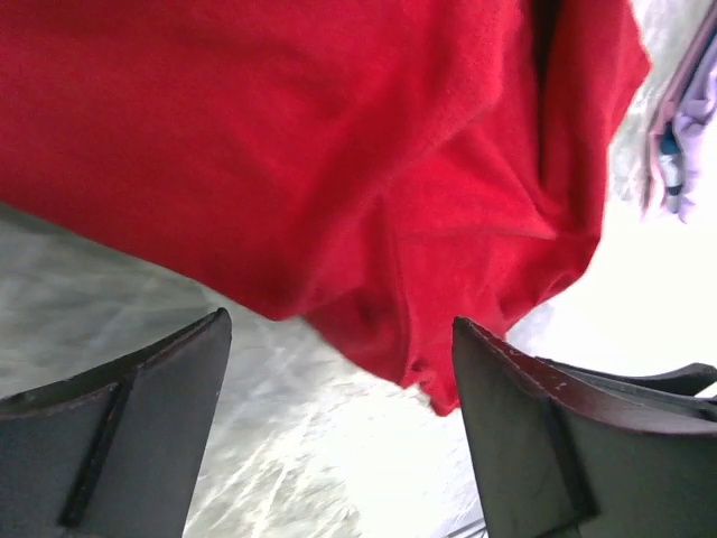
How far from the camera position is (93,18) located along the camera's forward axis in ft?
0.32

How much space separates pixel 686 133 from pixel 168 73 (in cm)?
51.9

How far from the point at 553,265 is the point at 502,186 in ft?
0.38

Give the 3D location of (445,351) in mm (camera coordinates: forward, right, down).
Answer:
(279, 56, 51)

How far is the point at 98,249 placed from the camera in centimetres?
12.0

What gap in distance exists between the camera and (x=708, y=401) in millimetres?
225

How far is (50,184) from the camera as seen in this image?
103 mm

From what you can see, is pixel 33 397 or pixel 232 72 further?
pixel 232 72

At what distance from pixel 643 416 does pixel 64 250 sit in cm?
13.3

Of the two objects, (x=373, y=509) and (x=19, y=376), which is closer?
(x=19, y=376)

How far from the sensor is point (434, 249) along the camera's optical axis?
0.23 m

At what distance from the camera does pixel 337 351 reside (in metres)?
0.22

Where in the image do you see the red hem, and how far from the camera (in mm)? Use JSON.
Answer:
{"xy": [426, 359], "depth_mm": 264}

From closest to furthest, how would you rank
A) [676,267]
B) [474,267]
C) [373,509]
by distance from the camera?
[474,267] → [373,509] → [676,267]

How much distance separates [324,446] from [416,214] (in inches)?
5.43

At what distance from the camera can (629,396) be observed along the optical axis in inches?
9.07

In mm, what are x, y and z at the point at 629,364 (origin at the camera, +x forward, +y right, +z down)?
(624, 391, 134)

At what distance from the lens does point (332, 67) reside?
0.15 m
